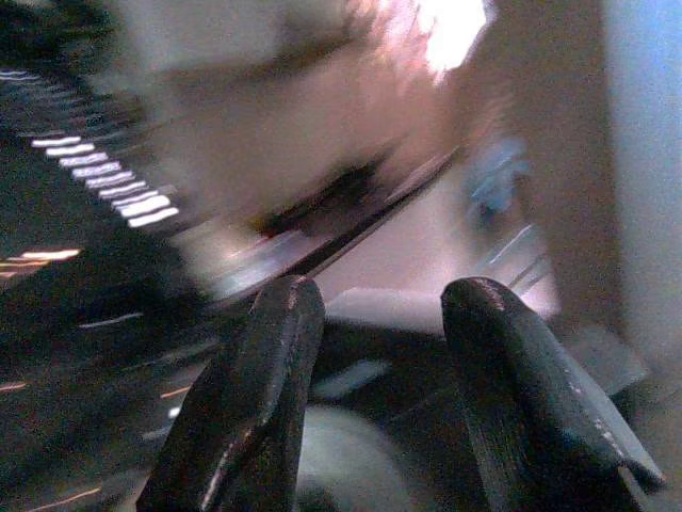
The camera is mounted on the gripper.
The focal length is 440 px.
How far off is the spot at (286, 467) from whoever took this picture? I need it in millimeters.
Approximately 68 mm.
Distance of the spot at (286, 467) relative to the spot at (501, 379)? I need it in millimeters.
Approximately 38 mm.
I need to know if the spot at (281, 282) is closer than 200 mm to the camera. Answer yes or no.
Yes.
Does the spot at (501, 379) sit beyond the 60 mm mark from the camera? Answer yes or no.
Yes.
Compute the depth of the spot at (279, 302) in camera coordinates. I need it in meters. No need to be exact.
Approximately 0.08 m.
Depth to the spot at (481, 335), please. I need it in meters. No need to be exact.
Approximately 0.08 m.
